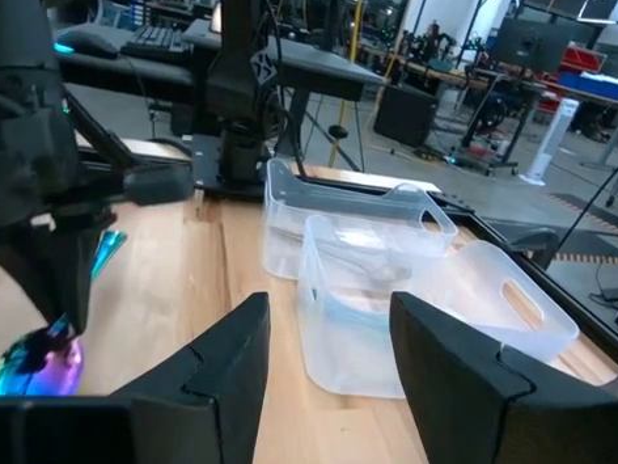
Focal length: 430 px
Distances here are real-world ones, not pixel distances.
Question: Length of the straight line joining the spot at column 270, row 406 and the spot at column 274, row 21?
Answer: 16.1 inches

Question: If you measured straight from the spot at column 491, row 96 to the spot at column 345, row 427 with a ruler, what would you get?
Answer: 182.8 inches

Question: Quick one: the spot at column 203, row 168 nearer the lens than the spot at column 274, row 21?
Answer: no

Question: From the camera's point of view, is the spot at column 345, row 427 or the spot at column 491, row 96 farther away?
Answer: the spot at column 491, row 96

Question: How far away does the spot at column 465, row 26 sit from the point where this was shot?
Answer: 186.8 inches

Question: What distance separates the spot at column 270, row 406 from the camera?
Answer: 11.4 inches

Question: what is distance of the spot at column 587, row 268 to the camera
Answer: 111.3 inches

